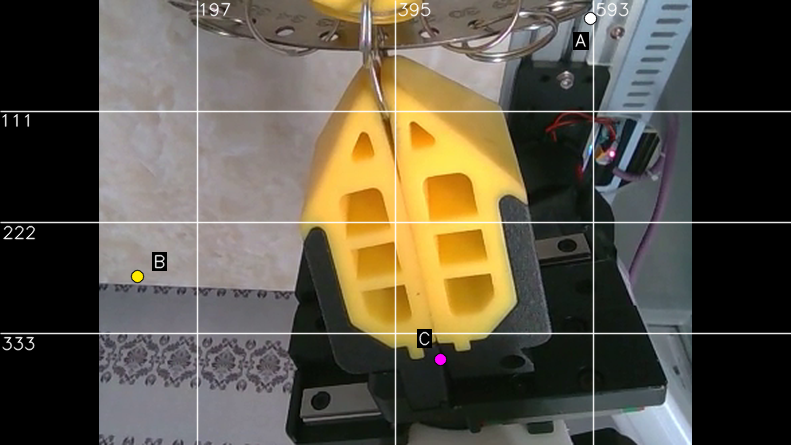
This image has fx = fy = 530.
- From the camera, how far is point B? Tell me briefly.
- 66.8 centimeters, roughly.
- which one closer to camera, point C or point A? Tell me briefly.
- Point C sits closer.
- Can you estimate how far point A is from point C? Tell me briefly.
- They're about 33.5 centimeters apart.
